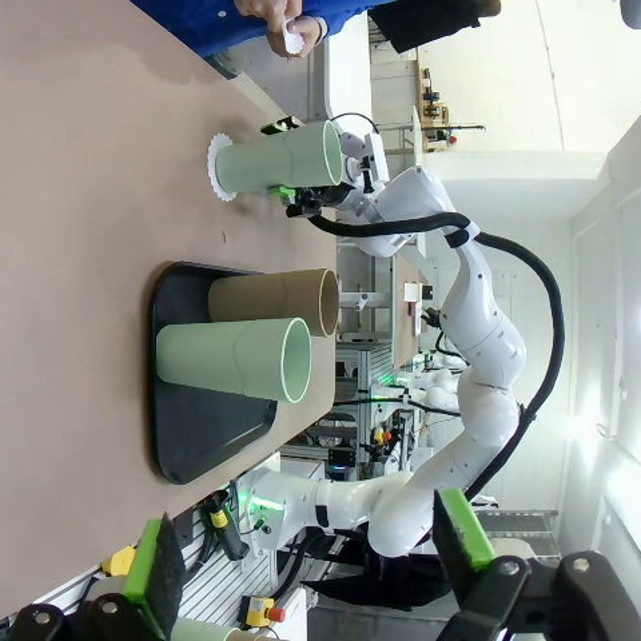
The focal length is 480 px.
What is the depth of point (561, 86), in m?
3.474
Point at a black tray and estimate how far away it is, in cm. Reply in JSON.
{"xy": [200, 426], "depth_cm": 60.6}
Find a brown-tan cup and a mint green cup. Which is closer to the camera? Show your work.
Brown-tan cup: at (293, 294), depth ≈ 56.3 cm
Mint green cup: at (259, 359), depth ≈ 43.5 cm
Depths: 43.5 < 56.3
Closer: mint green cup
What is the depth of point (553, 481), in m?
4.664
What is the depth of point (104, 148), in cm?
39.9
